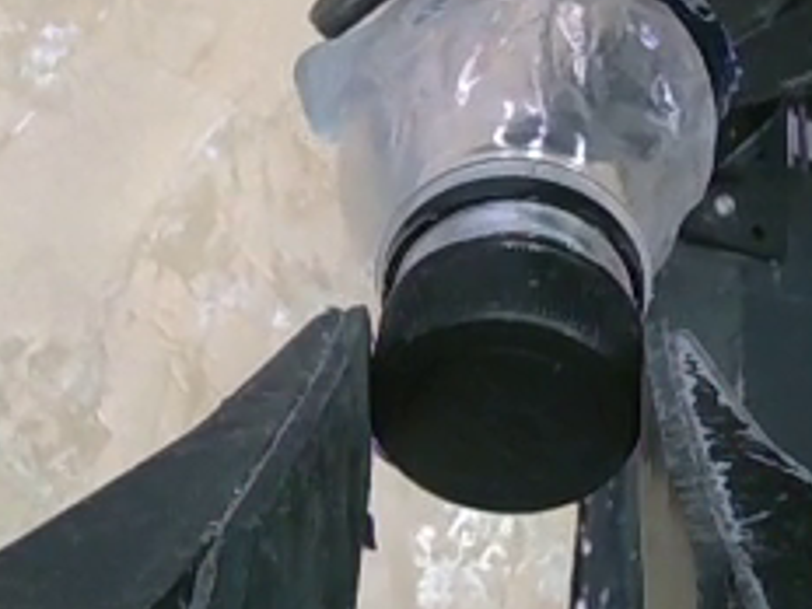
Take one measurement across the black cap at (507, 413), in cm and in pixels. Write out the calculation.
Actual size ≈ 3.0 cm
Endpoints: (507, 236), (507, 512)
Size in the image = 512 − 236 = 276 px
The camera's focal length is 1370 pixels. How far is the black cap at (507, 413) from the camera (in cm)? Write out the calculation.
Distance = focal length × actual size / size in the image = 1370 × 3.0 / 276 = 14.9 cm
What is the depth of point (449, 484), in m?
0.14
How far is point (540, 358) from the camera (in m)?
0.14
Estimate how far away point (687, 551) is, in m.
0.09
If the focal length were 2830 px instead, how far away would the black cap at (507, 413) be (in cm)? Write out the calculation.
Distance = focal length × actual size / size in the image = 2830 × 3.0 / 276 = 30.8 cm
